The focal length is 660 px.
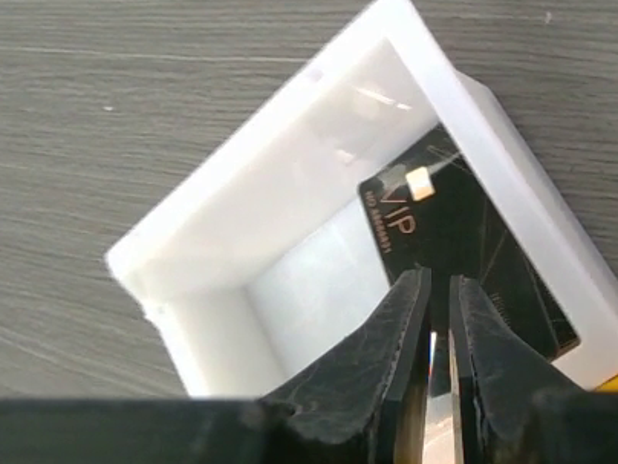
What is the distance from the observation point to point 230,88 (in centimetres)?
32.7

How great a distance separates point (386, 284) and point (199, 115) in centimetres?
13.4

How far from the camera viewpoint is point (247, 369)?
11.46 inches

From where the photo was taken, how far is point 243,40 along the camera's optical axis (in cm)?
32.2

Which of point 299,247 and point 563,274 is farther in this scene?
point 299,247

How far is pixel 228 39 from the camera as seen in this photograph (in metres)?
0.328

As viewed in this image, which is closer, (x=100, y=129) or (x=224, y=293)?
(x=224, y=293)

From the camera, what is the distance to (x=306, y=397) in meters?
0.082

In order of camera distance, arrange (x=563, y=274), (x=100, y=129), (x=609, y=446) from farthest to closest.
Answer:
(x=100, y=129) > (x=563, y=274) > (x=609, y=446)

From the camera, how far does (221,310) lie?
0.296 m

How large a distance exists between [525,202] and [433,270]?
3.17 inches

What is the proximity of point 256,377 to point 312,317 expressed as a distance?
3.4 cm

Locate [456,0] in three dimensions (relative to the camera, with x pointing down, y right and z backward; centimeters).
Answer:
(-9.3, 5.9, -25.7)

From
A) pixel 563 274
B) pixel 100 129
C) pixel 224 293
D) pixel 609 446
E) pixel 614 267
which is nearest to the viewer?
pixel 609 446

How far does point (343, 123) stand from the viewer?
0.221 m

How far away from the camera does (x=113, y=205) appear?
373 millimetres

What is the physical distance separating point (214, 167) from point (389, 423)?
15.8 cm

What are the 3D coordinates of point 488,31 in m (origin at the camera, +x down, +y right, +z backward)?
(-0.078, 0.069, -0.248)

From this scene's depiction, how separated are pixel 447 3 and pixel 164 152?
0.164 m

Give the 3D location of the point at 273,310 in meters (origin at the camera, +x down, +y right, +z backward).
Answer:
(0.034, -0.014, -0.302)

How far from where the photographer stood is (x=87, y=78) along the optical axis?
390mm

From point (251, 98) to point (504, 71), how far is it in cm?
12.5
